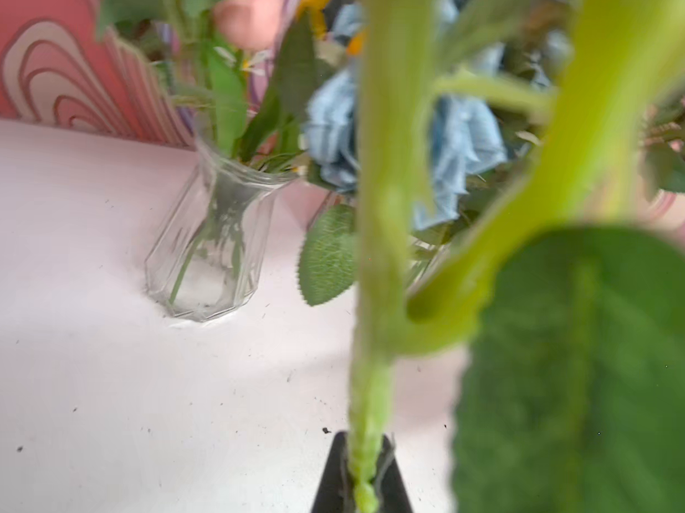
the depth at the surface at (46, 335)? Use centimeters. Tell me briefly.
Somewhere near 30.9 cm.
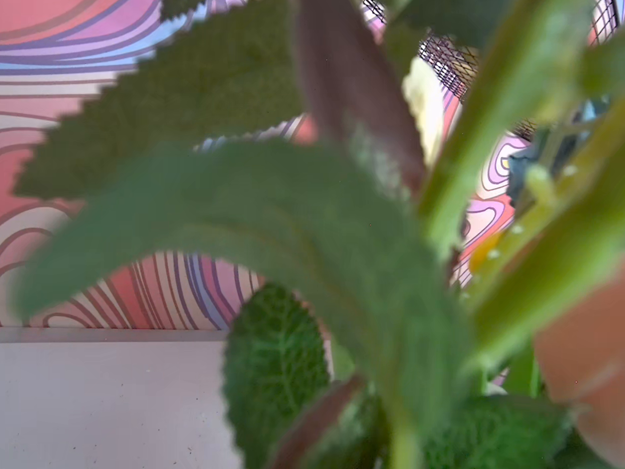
the depth at the surface at (138, 370)? Use centimeters. Tell me briefly.
Somewhere near 35.1 cm.
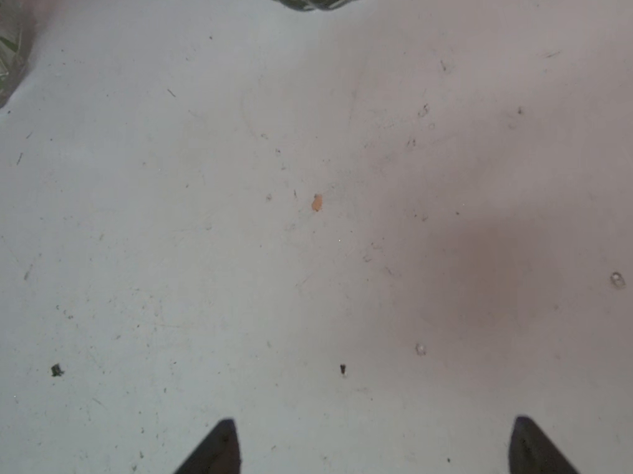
the depth at the surface at (594, 165)? Use centimeters. Tell me briefly.
Somewhere near 14.9 cm.
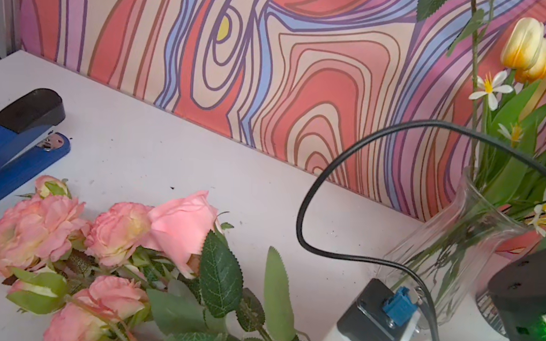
the depth at the surface at (426, 90)? Use centimeters. Tell me briefly.
Somewhere near 55.6 cm.
